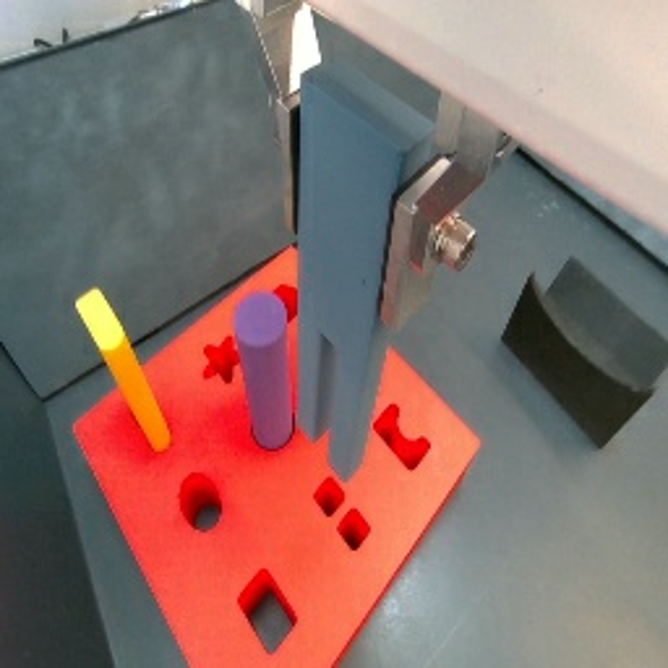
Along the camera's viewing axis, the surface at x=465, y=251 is 10.5 cm out.
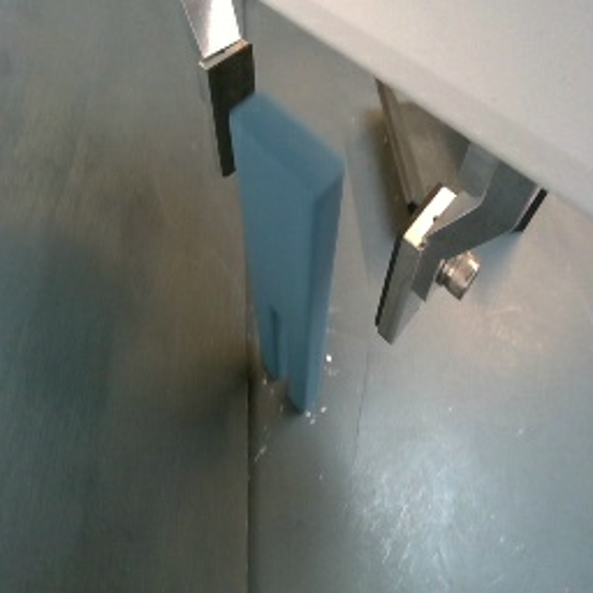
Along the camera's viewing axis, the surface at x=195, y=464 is 18.7 cm out.
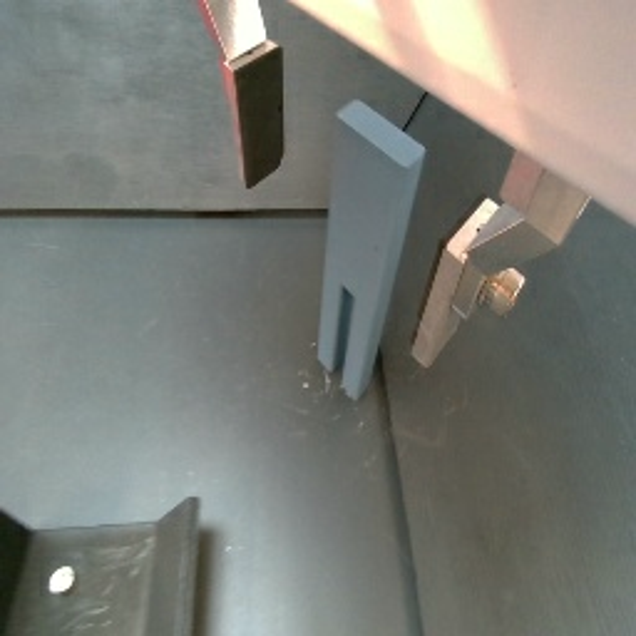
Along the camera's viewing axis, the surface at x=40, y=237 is 33.8 cm out.
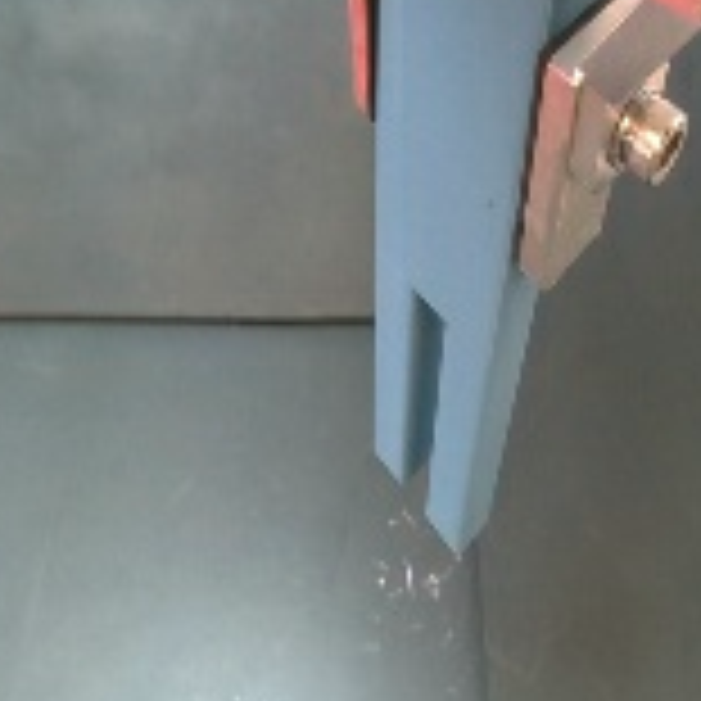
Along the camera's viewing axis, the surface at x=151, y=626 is 40.6 cm out.
